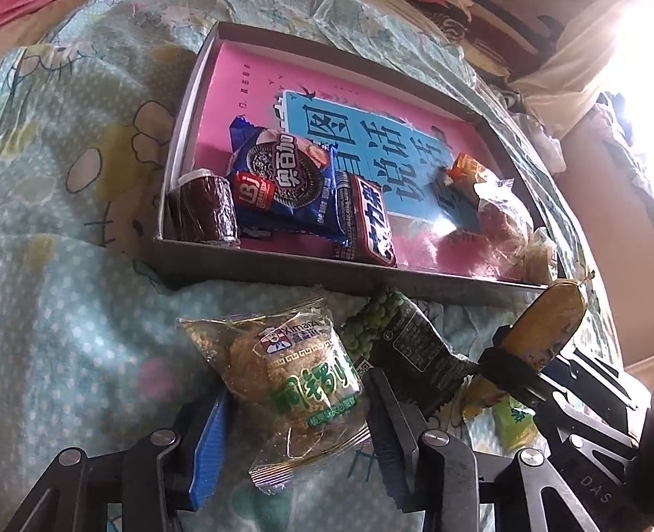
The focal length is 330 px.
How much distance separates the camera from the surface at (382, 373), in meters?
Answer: Roughly 0.109 m from the viewpoint.
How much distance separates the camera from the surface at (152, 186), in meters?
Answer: Roughly 0.149 m from the viewpoint.
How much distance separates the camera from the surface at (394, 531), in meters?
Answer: Roughly 0.120 m from the viewpoint.
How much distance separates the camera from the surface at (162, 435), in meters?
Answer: Roughly 0.071 m from the viewpoint.
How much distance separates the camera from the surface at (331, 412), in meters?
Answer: Roughly 0.097 m from the viewpoint.
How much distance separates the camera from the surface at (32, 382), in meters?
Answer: Roughly 0.076 m from the viewpoint.
